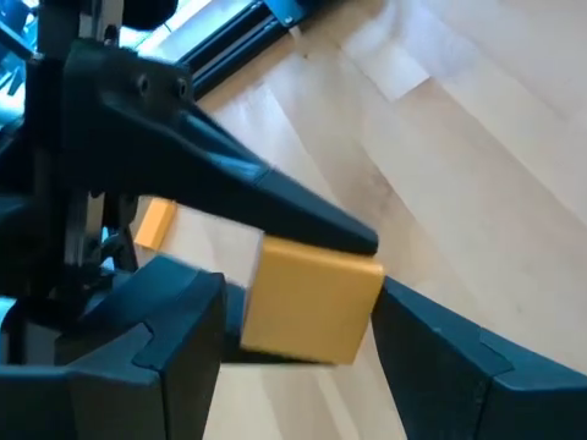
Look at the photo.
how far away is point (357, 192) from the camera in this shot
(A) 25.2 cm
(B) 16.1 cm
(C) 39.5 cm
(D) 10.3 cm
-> C
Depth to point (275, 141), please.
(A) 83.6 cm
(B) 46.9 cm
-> B
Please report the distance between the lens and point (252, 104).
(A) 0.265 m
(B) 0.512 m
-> B
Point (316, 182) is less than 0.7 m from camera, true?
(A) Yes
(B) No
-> A
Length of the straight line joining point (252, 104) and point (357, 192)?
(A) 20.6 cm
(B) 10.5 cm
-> A
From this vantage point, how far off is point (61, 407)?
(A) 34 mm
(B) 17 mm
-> A
